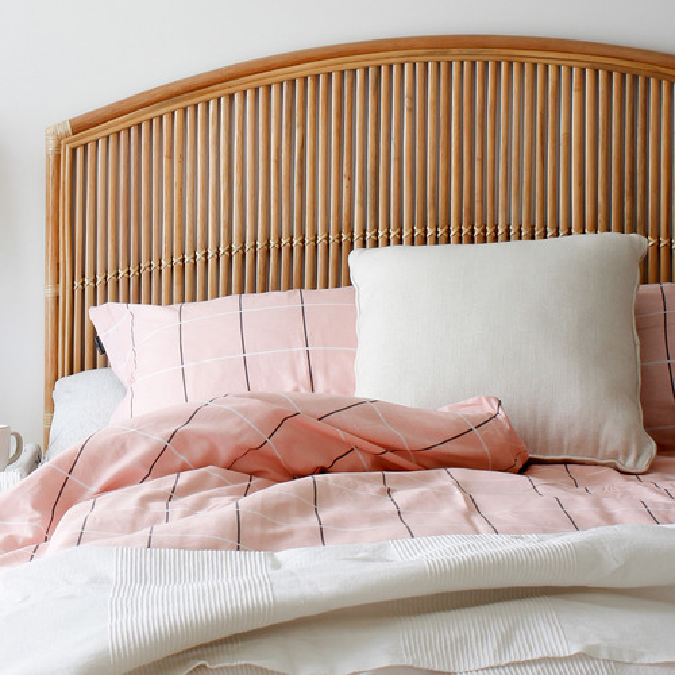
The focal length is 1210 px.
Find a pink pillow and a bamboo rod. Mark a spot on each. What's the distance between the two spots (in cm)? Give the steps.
Pink pillow: pixel (230, 346), depth: about 214.1 cm
Bamboo rod: pixel (91, 251), depth: about 249.7 cm
Gap across the image: about 37.3 cm
Depth gap = 249.7 - 214.1 = 35.6 cm
Straight-line distance = sqrt(gap across the image^2 + depth gap^2) = sqrt(37.3^2 + 35.6^2) = 51.6 cm
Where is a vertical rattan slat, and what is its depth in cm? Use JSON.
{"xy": [336, 181], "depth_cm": 247.5}
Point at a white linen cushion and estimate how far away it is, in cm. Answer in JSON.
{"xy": [512, 336], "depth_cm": 195.9}
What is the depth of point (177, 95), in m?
2.486
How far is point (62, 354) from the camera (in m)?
2.492
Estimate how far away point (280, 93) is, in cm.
248.4
